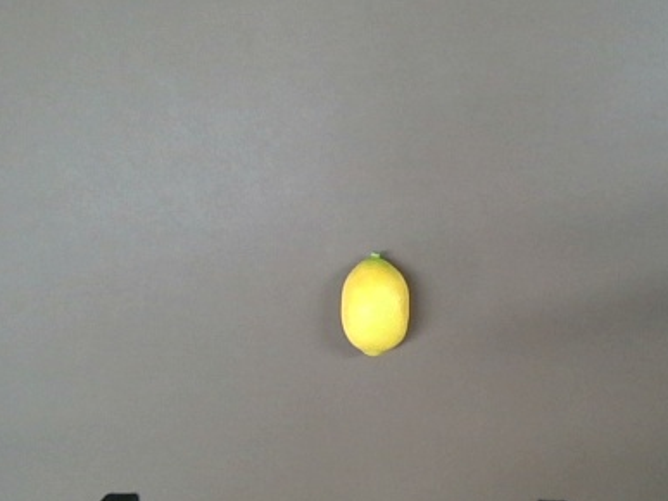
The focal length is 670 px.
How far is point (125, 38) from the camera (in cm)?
61.7
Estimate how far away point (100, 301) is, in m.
0.652
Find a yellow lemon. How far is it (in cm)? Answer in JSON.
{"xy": [378, 306], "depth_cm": 58.3}
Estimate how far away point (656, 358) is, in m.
0.640
